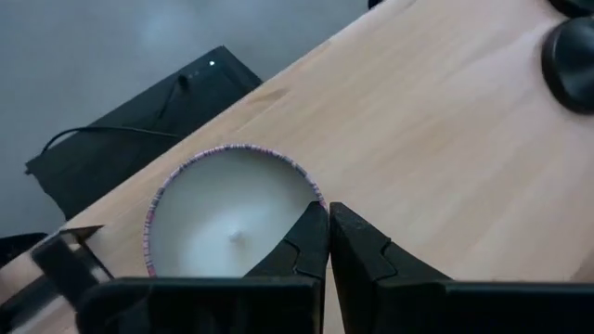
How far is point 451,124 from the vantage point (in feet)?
0.60

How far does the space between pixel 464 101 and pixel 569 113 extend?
85 mm

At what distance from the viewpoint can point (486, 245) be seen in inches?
7.04

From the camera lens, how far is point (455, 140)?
0.597ft

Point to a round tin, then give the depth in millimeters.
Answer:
[227,212], 112 millimeters

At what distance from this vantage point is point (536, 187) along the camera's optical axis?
0.19 m

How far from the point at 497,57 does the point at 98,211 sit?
25.2 cm

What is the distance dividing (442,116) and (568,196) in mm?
106

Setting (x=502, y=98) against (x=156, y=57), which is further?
(x=156, y=57)

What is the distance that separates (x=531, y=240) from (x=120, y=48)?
4.288ft

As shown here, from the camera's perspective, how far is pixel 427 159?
0.18 m

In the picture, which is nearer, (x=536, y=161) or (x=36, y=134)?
(x=536, y=161)

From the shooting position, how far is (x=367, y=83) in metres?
0.17

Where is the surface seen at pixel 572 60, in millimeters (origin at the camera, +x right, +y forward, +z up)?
(180, 196, 72)

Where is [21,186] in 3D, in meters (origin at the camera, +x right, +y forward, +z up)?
(-0.905, 0.971, -0.054)

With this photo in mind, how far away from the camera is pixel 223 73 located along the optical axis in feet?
1.96

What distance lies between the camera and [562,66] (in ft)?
0.64

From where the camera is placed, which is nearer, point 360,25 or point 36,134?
point 360,25
